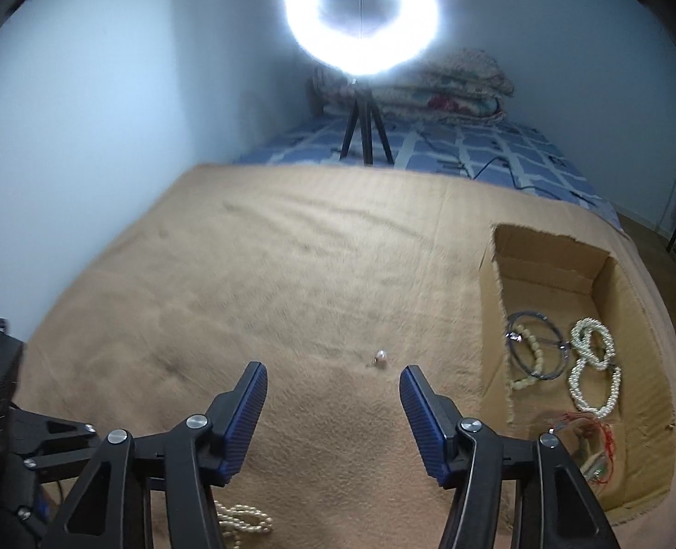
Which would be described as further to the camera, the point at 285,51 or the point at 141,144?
the point at 285,51

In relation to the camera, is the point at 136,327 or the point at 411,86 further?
the point at 411,86

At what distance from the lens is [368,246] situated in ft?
1.09

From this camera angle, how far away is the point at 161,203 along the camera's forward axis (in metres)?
0.50

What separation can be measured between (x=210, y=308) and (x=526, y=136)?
1255 mm

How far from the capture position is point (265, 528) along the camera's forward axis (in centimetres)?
12.4

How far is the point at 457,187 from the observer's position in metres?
0.44

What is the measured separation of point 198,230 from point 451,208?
1.257 ft

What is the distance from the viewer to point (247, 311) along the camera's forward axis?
27.1cm

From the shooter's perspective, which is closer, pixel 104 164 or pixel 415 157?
pixel 104 164

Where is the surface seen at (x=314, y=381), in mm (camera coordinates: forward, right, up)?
(211, -18, -83)

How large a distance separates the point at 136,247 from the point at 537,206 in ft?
2.24

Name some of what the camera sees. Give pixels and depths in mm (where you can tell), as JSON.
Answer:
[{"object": "dark cord ring", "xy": [536, 346]}, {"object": "tripod", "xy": [365, 129], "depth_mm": 490}, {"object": "open cardboard box", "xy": [554, 272], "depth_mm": 248}, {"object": "small pearl earring", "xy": [380, 355], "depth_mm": 220}, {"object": "ring light", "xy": [363, 19]}]

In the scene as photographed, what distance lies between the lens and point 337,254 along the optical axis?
32.6cm

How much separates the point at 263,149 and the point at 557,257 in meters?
0.77

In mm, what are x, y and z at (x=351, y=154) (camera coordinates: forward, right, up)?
(613, 33, 275)

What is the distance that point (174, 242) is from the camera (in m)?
0.39

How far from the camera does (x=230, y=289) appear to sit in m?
0.30
